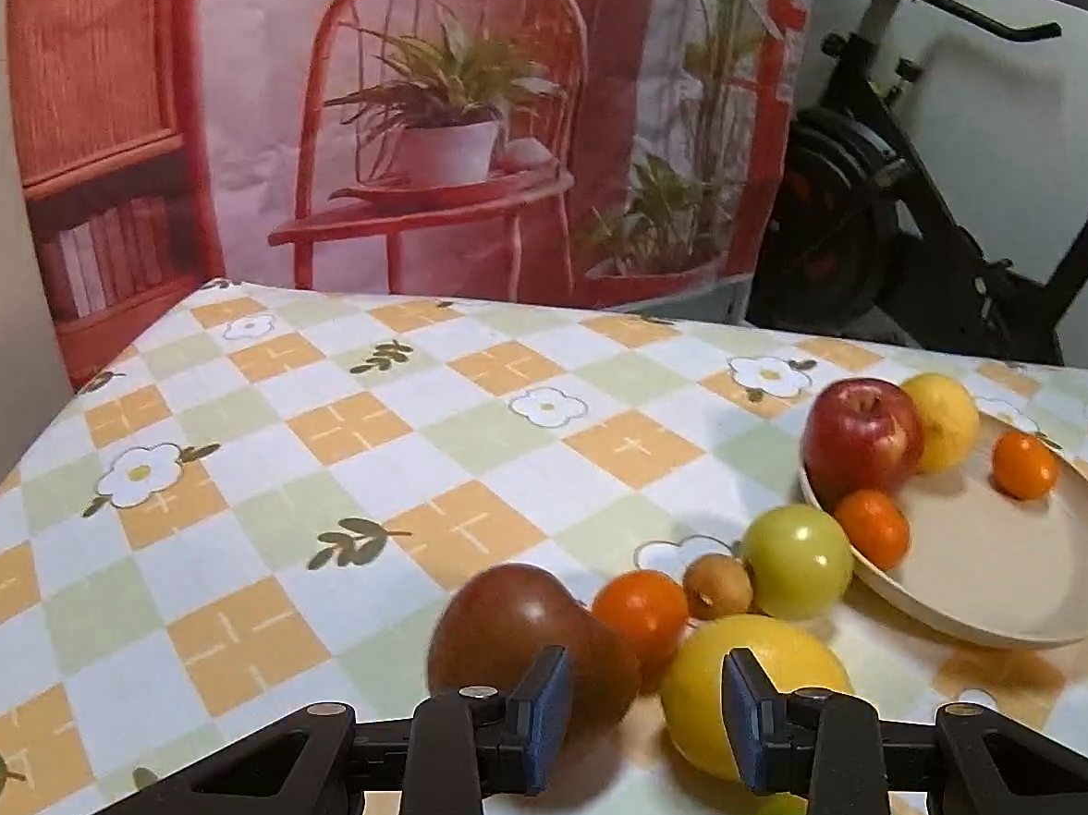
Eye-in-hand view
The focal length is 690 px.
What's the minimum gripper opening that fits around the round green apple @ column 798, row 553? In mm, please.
Roughly 41 millimetres.
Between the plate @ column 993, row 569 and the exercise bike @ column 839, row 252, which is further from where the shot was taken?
The exercise bike.
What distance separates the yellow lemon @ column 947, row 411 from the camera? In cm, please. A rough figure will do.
Roughly 34 centimetres.
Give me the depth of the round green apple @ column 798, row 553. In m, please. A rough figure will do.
Roughly 0.26 metres.
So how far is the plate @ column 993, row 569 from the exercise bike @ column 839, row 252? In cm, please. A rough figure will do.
Roughly 115 centimetres.
